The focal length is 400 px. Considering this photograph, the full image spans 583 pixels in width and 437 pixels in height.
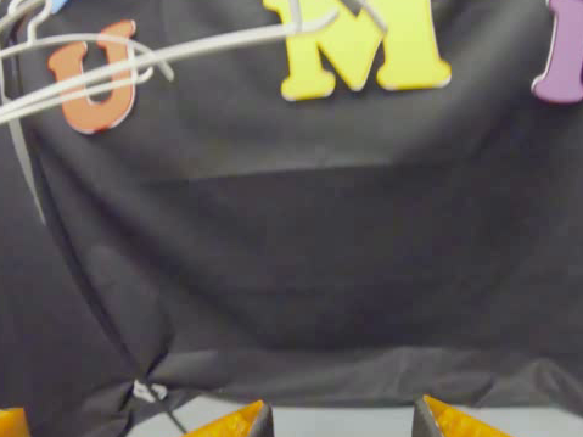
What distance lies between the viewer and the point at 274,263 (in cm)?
88.7

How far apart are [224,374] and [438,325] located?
64.3 centimetres

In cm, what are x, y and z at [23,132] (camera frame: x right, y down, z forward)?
(-64.2, -24.8, 74.7)

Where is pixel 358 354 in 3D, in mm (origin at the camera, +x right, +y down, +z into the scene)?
(182, 431, 1017)

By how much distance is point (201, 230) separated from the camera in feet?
2.848

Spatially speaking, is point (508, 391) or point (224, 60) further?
point (508, 391)

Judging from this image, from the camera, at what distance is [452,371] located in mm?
939

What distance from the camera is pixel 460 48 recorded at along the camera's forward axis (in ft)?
2.055

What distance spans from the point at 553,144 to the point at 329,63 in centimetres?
48.6

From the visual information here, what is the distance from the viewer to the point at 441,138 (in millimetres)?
700

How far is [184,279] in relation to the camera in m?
0.938

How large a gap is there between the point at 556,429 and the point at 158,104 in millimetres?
1303

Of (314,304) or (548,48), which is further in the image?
(314,304)

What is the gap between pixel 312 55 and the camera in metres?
0.667

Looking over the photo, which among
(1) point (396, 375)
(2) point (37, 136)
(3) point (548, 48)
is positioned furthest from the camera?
(1) point (396, 375)

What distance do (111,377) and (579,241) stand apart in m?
1.381

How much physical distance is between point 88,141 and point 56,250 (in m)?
0.296

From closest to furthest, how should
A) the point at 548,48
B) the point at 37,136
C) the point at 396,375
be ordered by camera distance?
the point at 548,48 → the point at 37,136 → the point at 396,375

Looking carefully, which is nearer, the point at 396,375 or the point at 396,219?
the point at 396,219

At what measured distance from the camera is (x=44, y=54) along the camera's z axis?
25.37 inches

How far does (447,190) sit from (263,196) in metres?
0.378

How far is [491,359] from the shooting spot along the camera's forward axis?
92.8 cm

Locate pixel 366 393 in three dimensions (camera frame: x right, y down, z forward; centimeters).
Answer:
(19.8, 54.1, 95.3)
